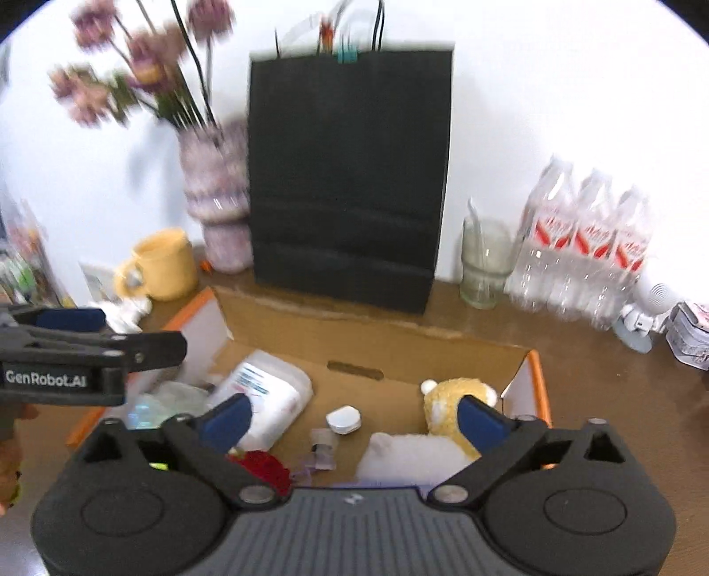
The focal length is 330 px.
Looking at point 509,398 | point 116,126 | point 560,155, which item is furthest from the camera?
point 116,126

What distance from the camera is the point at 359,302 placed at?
435 millimetres

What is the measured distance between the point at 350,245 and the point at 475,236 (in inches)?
6.66

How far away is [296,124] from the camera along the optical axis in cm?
33.0

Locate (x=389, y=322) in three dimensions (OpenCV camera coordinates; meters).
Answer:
(0.029, 0.003, 0.289)

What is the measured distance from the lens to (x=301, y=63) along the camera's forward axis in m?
0.287

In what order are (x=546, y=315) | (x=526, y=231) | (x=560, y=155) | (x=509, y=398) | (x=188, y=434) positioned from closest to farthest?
(x=188, y=434), (x=509, y=398), (x=560, y=155), (x=526, y=231), (x=546, y=315)

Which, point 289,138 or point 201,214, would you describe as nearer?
point 289,138

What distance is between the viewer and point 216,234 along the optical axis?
467 mm

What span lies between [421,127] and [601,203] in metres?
0.257

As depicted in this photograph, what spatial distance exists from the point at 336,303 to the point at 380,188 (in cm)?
16.3

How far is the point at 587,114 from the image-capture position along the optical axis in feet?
0.932

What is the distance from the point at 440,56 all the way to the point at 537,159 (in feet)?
0.660

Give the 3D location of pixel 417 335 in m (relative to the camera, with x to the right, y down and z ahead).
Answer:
(0.054, 0.014, 0.286)

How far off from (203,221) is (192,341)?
0.753ft

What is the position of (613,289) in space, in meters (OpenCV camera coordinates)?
(0.370, -0.043, 0.367)

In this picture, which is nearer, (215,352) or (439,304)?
(215,352)

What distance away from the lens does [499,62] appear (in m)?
0.292

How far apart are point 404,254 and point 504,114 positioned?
0.237 metres

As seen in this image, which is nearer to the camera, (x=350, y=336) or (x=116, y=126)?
(x=350, y=336)

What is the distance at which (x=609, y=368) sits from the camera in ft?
1.087

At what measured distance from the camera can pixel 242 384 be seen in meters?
0.260

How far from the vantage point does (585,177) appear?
330 millimetres
